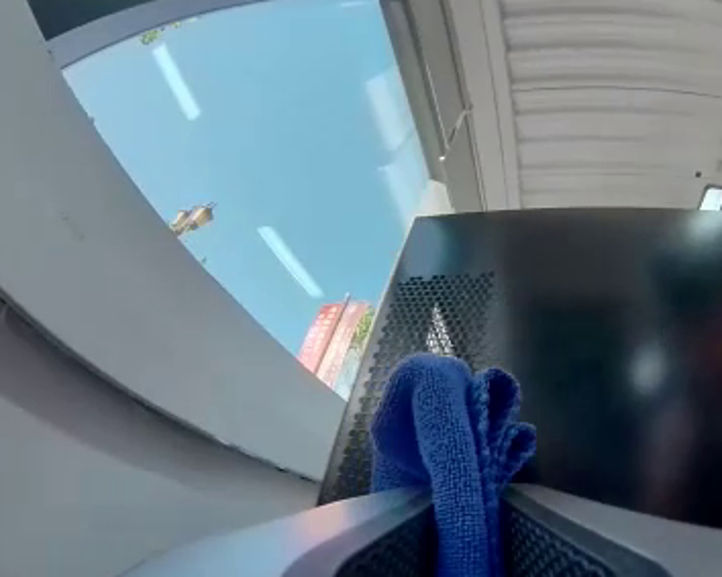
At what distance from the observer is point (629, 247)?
0.143 meters

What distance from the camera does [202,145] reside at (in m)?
0.673

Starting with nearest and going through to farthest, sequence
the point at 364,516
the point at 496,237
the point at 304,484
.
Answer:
the point at 364,516, the point at 496,237, the point at 304,484

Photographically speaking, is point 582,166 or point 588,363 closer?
point 588,363

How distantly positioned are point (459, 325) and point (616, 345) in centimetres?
8.2

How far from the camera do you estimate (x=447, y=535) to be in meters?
0.066

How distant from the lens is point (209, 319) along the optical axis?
0.752 ft

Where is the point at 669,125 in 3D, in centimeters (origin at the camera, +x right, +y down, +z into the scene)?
(221.7, -143.2, 151.9)

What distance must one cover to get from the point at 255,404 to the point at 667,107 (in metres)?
2.987

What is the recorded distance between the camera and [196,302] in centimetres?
22.2

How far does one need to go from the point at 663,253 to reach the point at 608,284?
0.049 m

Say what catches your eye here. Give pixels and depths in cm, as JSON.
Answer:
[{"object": "dark fridge", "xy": [678, 368], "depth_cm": 8.8}, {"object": "blue cloth", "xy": [459, 512], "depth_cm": 6.7}]

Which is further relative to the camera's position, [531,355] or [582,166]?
[582,166]

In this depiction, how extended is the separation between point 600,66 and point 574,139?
2.022 ft

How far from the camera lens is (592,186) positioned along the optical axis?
2195 millimetres

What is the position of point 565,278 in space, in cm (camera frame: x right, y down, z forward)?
(11.3, -0.9, 14.9)

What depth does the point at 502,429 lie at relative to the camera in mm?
82

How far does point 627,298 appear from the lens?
12.3 centimetres
